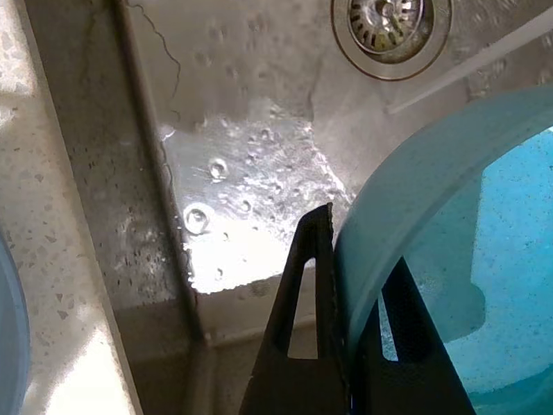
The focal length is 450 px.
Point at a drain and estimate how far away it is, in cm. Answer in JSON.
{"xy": [392, 21], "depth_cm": 41.4}
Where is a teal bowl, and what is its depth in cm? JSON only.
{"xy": [549, 203], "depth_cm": 13.4}
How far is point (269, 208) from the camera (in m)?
0.421
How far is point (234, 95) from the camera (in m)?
0.399
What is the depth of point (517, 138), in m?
0.073
